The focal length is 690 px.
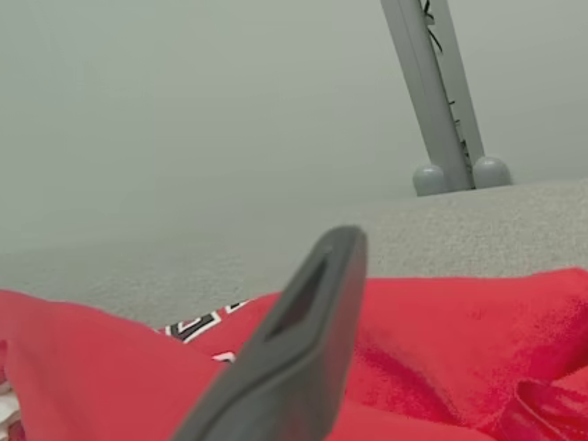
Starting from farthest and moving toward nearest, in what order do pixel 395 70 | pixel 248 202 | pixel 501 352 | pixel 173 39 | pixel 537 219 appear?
pixel 248 202
pixel 173 39
pixel 395 70
pixel 537 219
pixel 501 352

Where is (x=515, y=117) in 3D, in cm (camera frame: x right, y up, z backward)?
(22.5, 10.9, -68.2)

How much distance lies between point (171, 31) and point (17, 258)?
31.2cm

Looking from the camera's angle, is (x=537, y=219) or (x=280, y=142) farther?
(x=280, y=142)

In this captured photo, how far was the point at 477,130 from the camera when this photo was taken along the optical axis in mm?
708

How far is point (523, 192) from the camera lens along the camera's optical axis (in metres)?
0.403

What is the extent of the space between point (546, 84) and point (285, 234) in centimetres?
34.6

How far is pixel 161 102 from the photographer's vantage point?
0.856m

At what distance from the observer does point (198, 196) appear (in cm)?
91.3

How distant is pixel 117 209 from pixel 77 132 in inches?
4.30

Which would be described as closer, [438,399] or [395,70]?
[438,399]

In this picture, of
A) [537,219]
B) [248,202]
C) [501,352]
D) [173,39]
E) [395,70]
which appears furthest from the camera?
[248,202]

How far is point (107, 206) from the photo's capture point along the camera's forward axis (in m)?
0.984

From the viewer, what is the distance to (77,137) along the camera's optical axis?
936mm

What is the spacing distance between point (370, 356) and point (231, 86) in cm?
59.0

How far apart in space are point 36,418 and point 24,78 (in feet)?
2.289

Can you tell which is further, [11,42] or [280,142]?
[11,42]

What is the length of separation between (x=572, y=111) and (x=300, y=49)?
0.292m

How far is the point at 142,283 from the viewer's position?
0.466 metres

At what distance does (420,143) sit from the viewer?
2.452 ft

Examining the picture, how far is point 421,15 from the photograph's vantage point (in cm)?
67.6

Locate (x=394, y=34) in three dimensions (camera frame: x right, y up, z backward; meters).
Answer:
(0.099, 0.190, -0.692)

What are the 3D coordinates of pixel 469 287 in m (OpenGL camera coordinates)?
(0.061, -0.024, -0.239)
